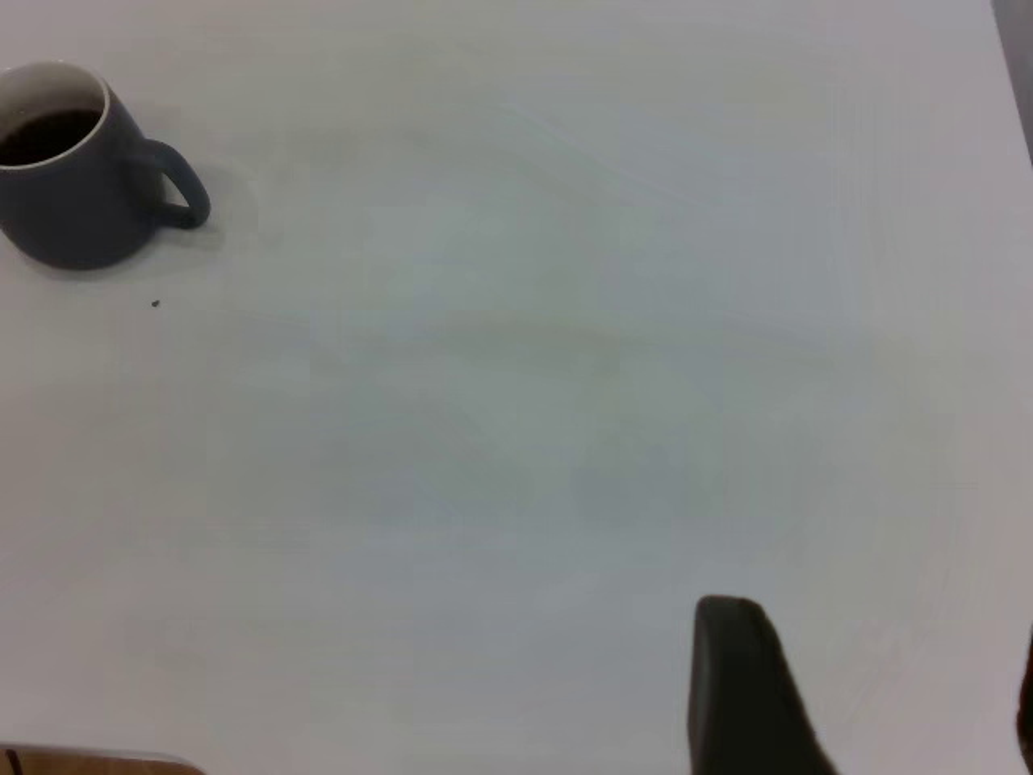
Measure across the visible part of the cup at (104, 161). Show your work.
True size ≈ 10.2 cm
Edges: (104, 81), (104, 265)
Apparent size = 265 - 81 = 184 px
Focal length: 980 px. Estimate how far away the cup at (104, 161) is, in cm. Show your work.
Depth = focal length × true size / apparent size = 980 × 10.2 / 184 = 54.3 cm
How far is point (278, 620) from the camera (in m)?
0.470
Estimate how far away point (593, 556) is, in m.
0.487
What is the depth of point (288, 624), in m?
0.469
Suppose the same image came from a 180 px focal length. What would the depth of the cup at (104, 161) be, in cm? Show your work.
Depth = focal length × true size / apparent size = 180 × 10.2 / 184 = 10.0 cm
